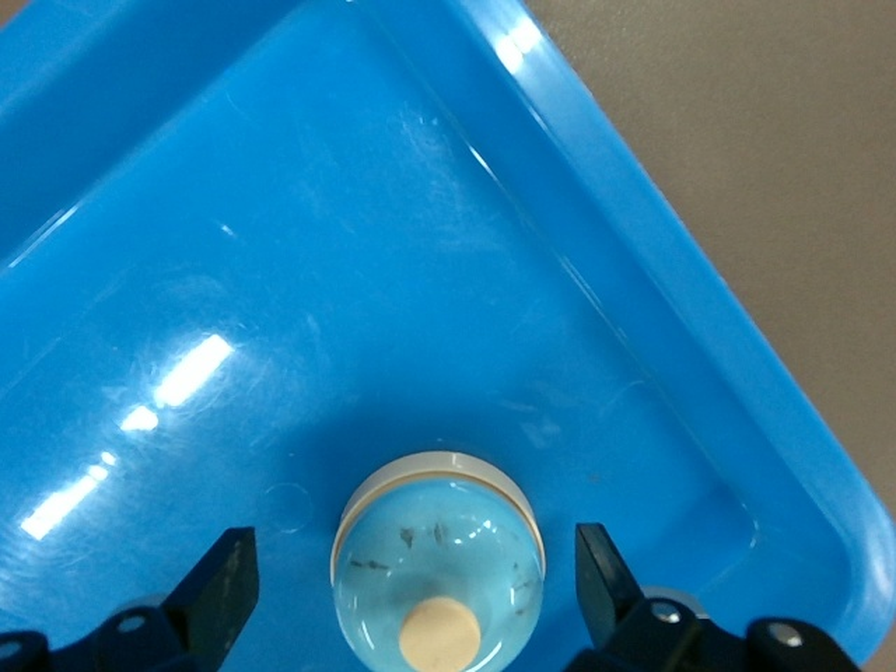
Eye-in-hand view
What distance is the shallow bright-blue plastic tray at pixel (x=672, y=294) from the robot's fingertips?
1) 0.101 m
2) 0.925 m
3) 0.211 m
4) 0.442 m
1)
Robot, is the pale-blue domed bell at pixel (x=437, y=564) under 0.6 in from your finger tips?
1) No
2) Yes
1)
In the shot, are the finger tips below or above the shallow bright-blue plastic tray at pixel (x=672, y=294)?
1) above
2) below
2)
